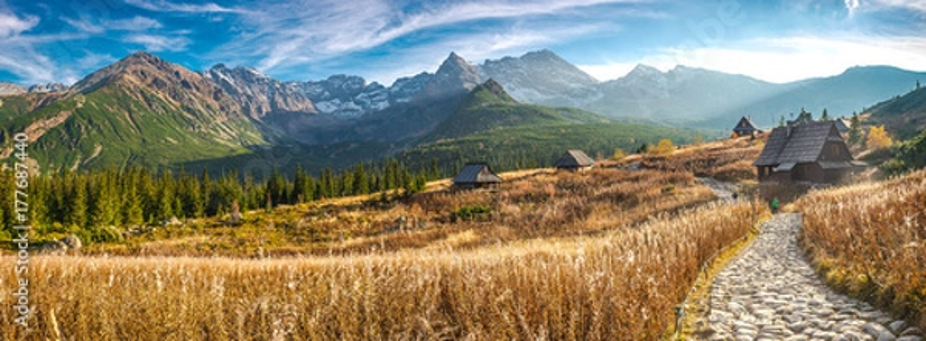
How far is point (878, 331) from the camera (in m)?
5.50
